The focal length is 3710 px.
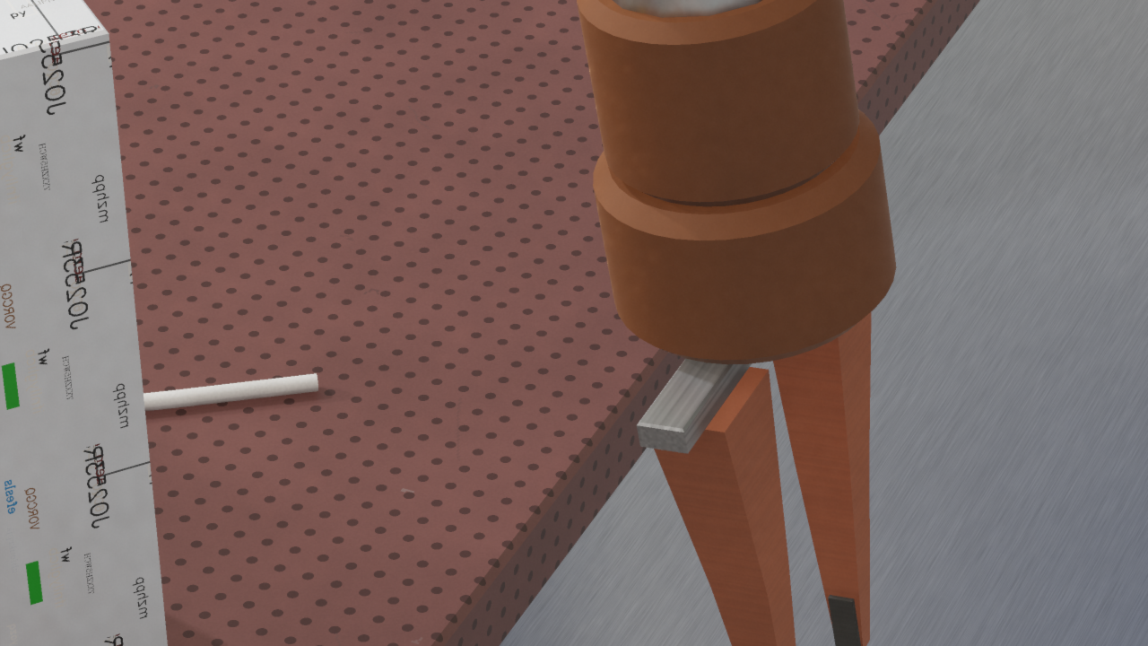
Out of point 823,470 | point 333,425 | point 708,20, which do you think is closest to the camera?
point 708,20

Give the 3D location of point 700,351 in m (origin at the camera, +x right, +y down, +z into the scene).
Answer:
(0.025, 0.006, 0.724)

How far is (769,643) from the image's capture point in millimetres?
766

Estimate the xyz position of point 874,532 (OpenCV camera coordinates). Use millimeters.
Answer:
(181, 127, 2243)

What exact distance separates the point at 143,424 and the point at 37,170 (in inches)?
3.11

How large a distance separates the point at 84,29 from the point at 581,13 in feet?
0.526

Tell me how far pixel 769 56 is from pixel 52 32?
200 mm

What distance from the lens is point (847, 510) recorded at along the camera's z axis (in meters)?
0.794

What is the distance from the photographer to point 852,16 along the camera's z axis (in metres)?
1.227

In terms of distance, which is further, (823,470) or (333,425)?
(333,425)

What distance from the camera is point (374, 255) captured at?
111.3 cm

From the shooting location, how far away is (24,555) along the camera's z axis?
886 millimetres

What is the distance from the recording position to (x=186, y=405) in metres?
1.047

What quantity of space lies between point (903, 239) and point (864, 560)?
1.714 metres

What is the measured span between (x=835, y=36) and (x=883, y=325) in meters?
1.729

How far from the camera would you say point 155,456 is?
1030 millimetres

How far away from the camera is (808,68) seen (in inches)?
27.47

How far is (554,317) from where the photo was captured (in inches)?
42.69

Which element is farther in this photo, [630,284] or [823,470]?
[823,470]

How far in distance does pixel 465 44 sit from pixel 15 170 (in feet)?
1.314

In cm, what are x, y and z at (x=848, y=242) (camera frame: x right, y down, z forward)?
(5.3, -1.6, 71.7)

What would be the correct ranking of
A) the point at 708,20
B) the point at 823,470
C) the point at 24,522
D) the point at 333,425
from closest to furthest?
1. the point at 708,20
2. the point at 823,470
3. the point at 24,522
4. the point at 333,425

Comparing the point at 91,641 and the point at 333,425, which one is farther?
the point at 333,425
